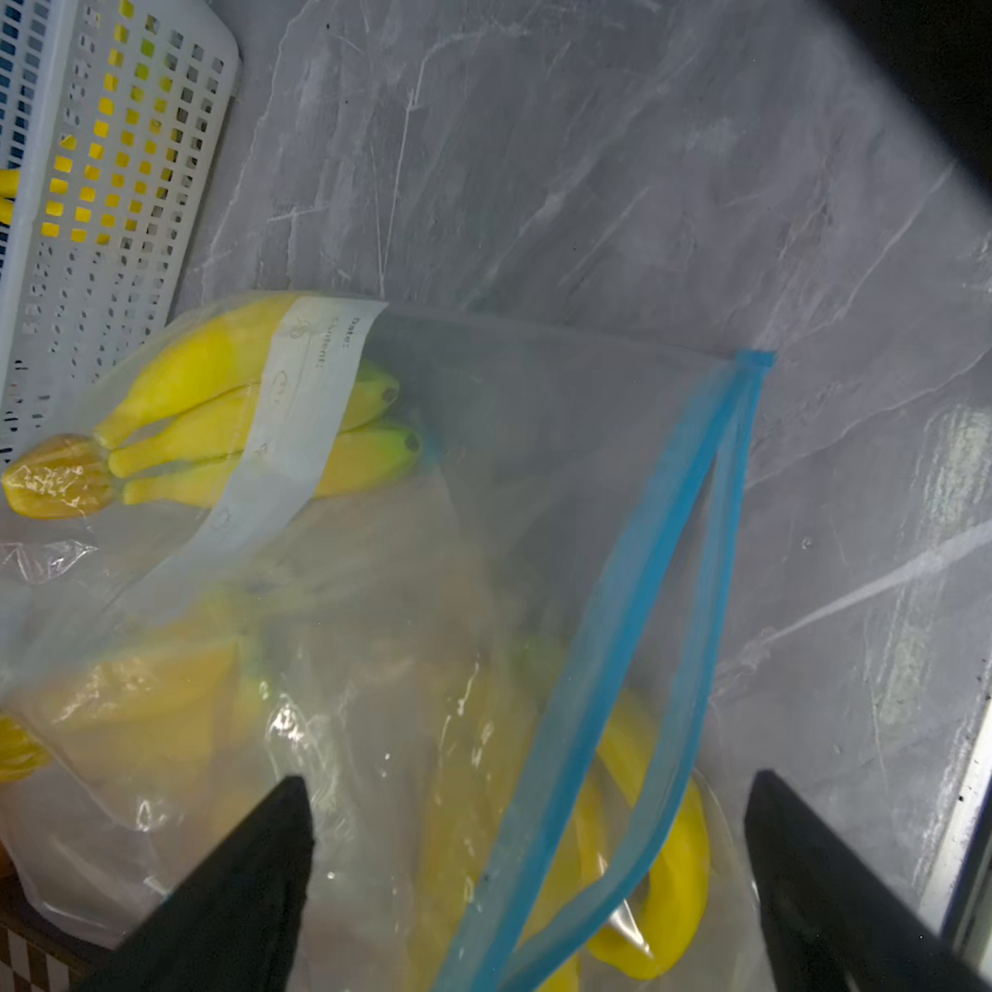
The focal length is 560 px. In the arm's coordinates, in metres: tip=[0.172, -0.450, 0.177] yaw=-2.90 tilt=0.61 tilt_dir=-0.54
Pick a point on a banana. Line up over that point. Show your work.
Banana: at (680, 860)
Going straight down, the gripper lands at: (701, 591)
Error right in the image ≈ -0.002 m
Error up in the image ≈ -0.095 m
Image right, in the arm's axes = (cos(yaw), sin(yaw)) = (cos(-2.90), sin(-2.90)) = (-0.971, -0.239)
Image up, in the arm's axes = (-sin(yaw), cos(yaw)) = (0.239, -0.971)
Move = error right × image right + error up × image up = -0.002 × (-0.971, -0.239) + (-0.095) × (0.239, -0.971) = (-0.021, 0.093) m
New position = tip + move = (0.172, -0.450) + (-0.021, 0.093) = (0.151, -0.357) m
Distance to move = √((-0.021)² + 0.093²) = 0.095 m
Lined up already (within 0.02 m)? 0.095 ≥ 0.02, so no
